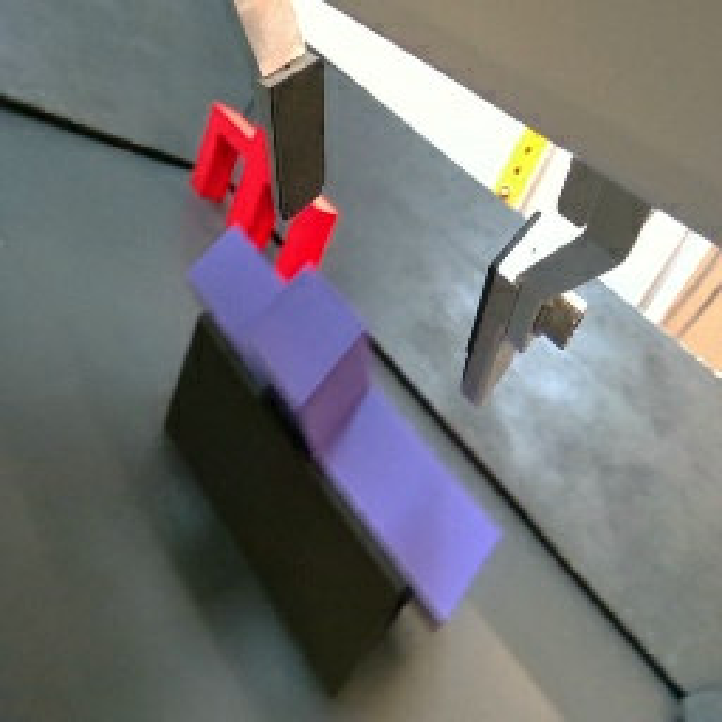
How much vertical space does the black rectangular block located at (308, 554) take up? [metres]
0.048 meters
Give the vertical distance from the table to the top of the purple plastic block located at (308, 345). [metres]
0.092 meters
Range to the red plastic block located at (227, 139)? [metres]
0.418 meters
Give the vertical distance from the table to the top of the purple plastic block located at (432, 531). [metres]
0.071 meters
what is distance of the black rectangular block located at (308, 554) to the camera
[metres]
0.166 meters
